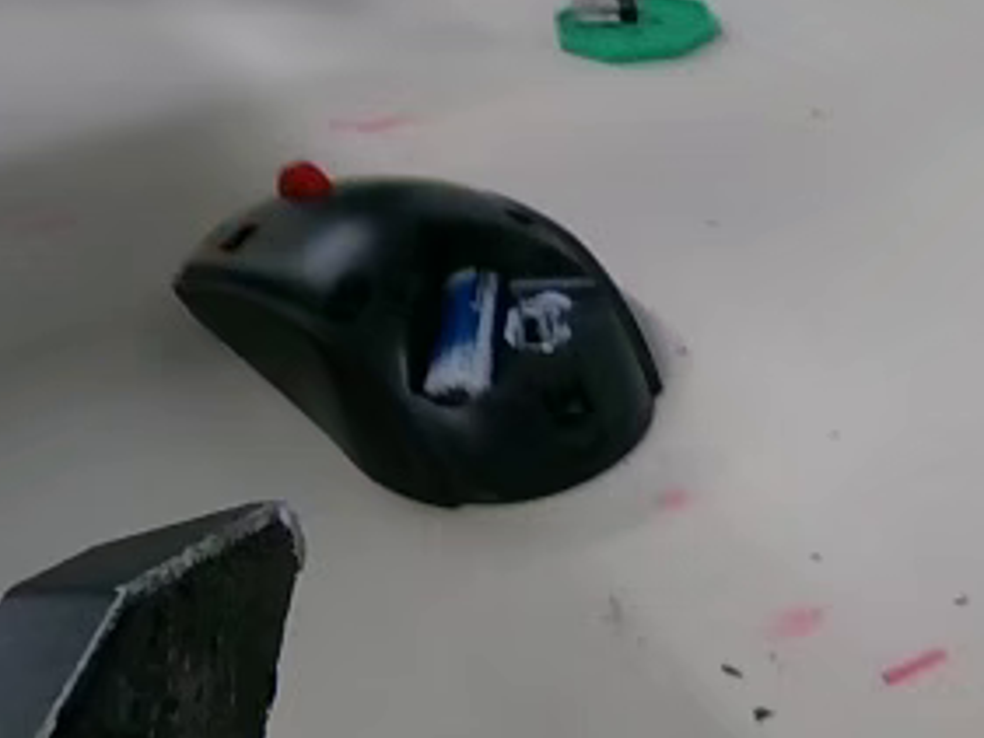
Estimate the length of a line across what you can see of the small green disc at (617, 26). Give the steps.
Physical size ≈ 4.7 cm
Edges: (558, 26), (719, 26)
Apparent size = 719 − 558 = 161 px
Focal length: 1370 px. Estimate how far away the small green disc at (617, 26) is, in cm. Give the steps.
Distance = focal length × physical size / apparent size = 1370 × 4.7 / 161 = 40.0 cm
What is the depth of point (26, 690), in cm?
6.7
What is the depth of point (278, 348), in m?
0.26
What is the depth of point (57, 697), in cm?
6.6
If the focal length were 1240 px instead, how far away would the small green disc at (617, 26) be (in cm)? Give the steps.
Distance = focal length × physical size / apparent size = 1240 × 4.7 / 161 = 36.2 cm
